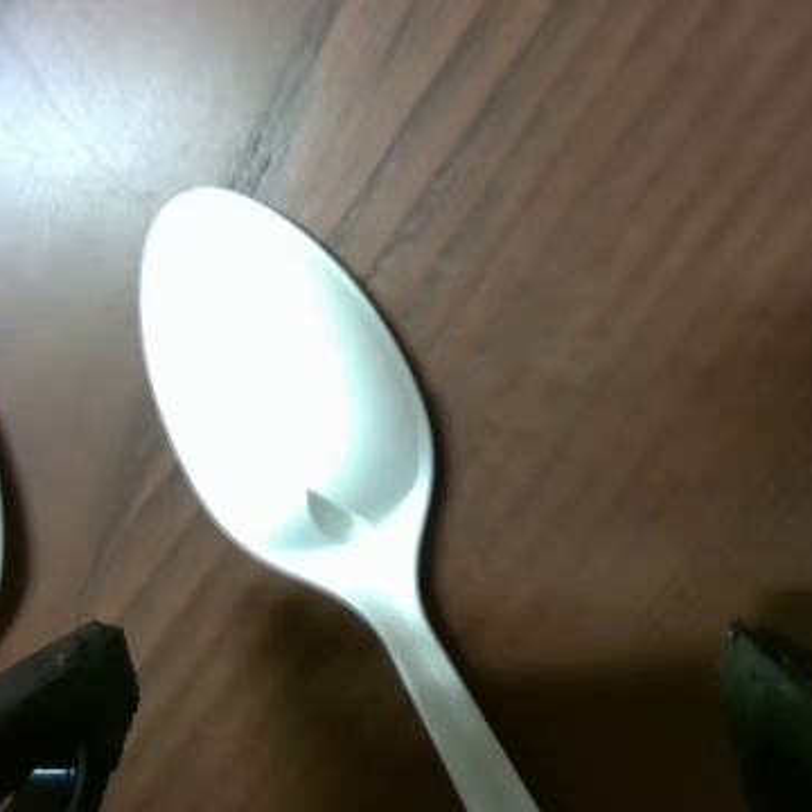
The horizontal and vertical correction to target the white handle at pixel (474, 758) is 1.0 cm right and 3.5 cm down.
The horizontal and vertical correction to target the spoon at pixel (285, 391) is 1.9 cm left and 2.6 cm up.
Measured along the approach axis, the fingertips are short of the white handle at pixel (474, 758) by 1.4 cm.
The distance from the camera to the spoon at pixel (285, 391) is 11.0 cm.
